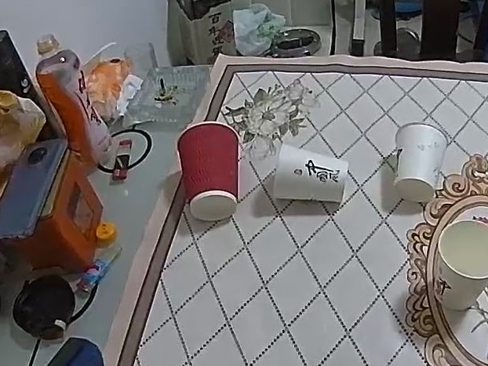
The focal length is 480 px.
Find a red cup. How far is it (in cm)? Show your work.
Pixel: (209, 171)
Edges: (209, 121), (209, 223)
Size in the image = 223 - 121 = 102 px
Actual size ≈ 13.2 cm
Distance = focal length * actual size / size in the image = 480 * 13.2 / 102 = 62.1 cm
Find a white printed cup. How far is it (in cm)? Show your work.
Pixel: (311, 175)
Edges: (273, 171), (345, 185)
Size in the image = sqrt((345 - 273)^2 + (185 - 171)^2) = 73 px
Actual size ≈ 8.9 cm
Distance = focal length * actual size / size in the image = 480 * 8.9 / 73 = 58.5 cm
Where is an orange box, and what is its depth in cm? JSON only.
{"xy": [54, 218], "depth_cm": 50.0}
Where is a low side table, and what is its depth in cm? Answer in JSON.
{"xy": [140, 202], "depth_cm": 65.3}
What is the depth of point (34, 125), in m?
0.571
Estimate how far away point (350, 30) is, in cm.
226.1
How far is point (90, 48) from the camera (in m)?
0.857
